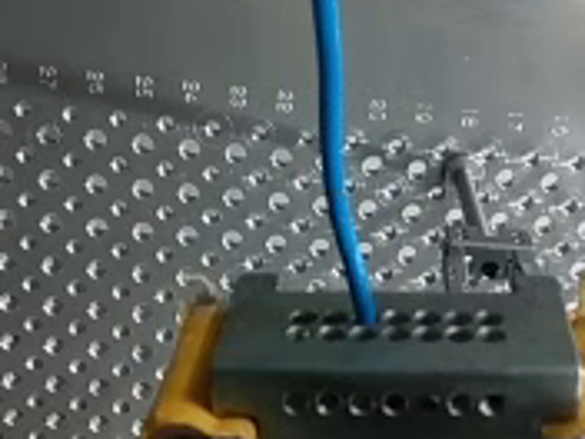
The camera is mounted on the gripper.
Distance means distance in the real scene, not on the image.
Point [144, 141] lies at a distance from point [367, 164] of about 10.2 centimeters.
The vector from point [68, 151] to point [11, 370] has a length of 11.7 centimeters.
From the lens, point [11, 370] is about 50.9 centimeters away.
